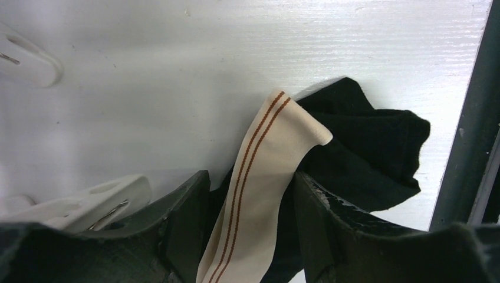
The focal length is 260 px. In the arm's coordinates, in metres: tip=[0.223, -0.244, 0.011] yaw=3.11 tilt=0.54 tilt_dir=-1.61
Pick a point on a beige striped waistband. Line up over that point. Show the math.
Beige striped waistband: pixel (265, 171)
Going straight down, the gripper lands at: (250, 174)
Offset right in the picture ≈ 0.008 m
Offset up in the picture ≈ 0.009 m
Picture right, in the arm's axes = (cos(yaw), sin(yaw)) = (cos(3.11), sin(3.11)) = (-1.000, 0.032)
Picture up, in the arm's axes = (-sin(yaw), cos(yaw)) = (-0.032, -1.000)
Move = offset right × picture right + offset up × picture up = 0.008 × (-1.000, 0.032) + 0.009 × (-0.032, -1.000) = (-0.008, -0.009) m
New position = tip + move = (0.223, -0.244) + (-0.008, -0.009) = (0.215, -0.253) m
Distance to move = √((-0.008)² + (-0.009)²) = 0.012 m
Lined up to begin with (within 0.02 m)? 0.012 < 0.02, so yes
